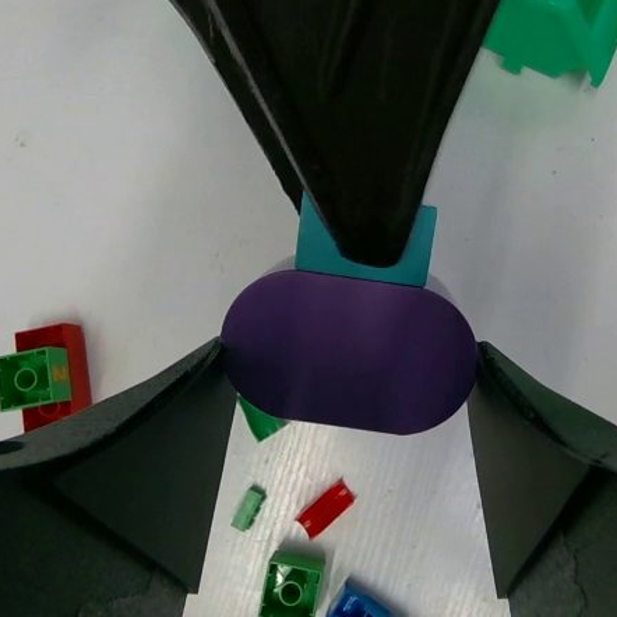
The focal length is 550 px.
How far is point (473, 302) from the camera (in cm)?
35.0
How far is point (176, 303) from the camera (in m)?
0.354
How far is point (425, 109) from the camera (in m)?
0.097
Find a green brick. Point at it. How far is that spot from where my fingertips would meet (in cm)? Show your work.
Where the fingertips would meet: at (351, 350), depth ~ 14.9 cm
Green brick: at (32, 378), depth ~ 31.9 cm
Ahead = object depth - fingertip depth = 31.9 - 14.9 = 17.0 cm
Right of the fingertips ~ -19.5 cm
Down from the fingertips ~ 3.7 cm
Straight-line distance = sqrt(ahead**2 + right**2 + down**2) = sqrt(17.0**2 + (-19.5)**2 + 3.7**2) = 26.1 cm
